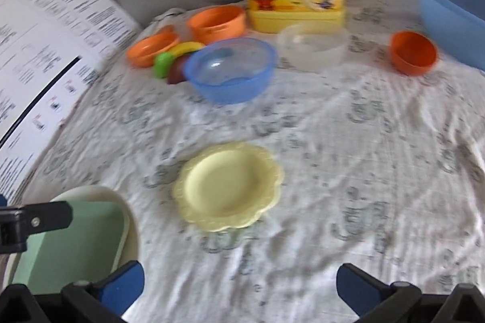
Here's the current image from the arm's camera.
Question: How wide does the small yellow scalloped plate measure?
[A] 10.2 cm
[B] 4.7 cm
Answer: A

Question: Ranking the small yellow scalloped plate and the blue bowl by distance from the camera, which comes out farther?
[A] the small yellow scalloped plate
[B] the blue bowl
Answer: B

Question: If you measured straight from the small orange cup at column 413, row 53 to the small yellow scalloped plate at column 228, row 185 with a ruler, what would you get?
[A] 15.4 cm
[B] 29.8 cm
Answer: B

